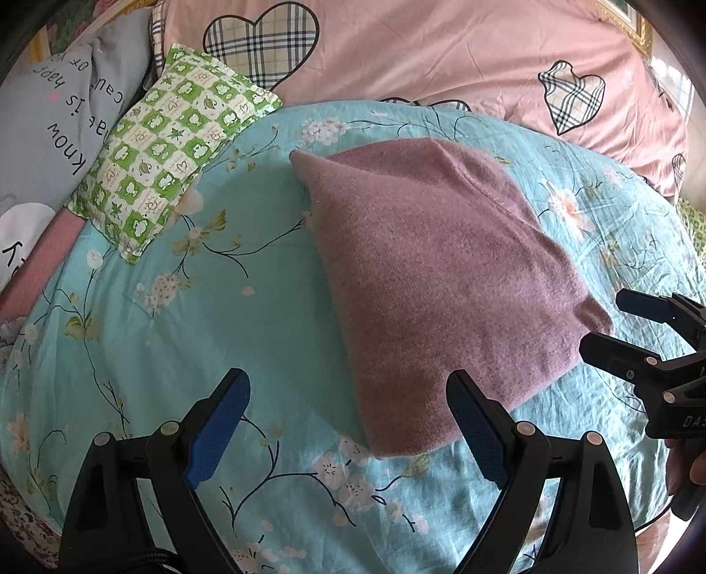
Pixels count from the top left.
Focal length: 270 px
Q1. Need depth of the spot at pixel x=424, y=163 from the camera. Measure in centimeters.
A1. About 24.1 centimeters

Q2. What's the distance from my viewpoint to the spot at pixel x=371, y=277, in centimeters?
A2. About 17.0 centimeters

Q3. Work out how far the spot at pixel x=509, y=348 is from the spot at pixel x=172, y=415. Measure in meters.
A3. About 0.258 meters

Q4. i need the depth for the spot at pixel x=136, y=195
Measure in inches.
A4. About 10.2 inches

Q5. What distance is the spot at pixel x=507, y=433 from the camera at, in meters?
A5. About 0.066 meters

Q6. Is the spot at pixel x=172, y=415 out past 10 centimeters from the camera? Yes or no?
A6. Yes

